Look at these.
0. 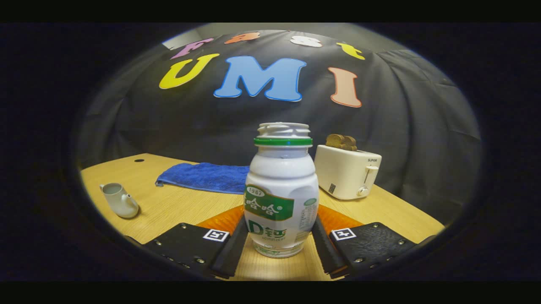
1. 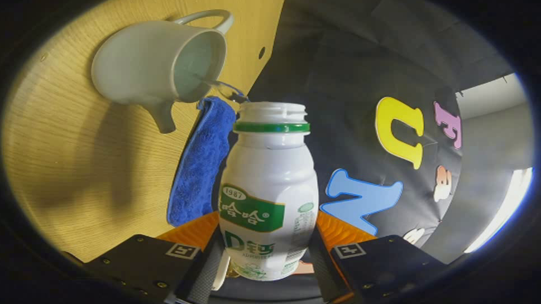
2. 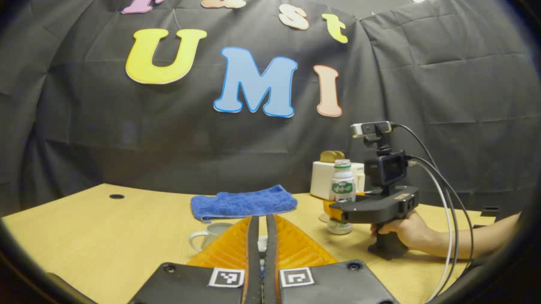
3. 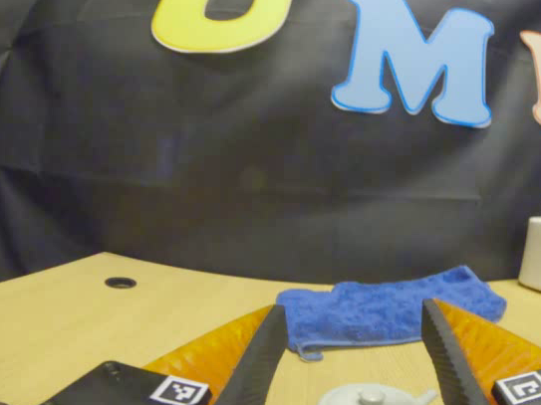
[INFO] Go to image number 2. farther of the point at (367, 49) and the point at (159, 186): The point at (367, 49).
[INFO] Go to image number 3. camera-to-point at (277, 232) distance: 0.63m.
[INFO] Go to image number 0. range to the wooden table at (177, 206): 0.19m.
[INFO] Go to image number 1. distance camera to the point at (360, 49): 0.50m.
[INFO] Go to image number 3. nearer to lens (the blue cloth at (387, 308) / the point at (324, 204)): The blue cloth at (387, 308).
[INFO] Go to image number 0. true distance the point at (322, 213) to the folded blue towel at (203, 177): 0.32m.
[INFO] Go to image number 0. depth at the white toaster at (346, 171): 0.28m.
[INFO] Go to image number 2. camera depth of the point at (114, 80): 0.57m.
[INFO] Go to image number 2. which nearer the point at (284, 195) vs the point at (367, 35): The point at (284, 195).
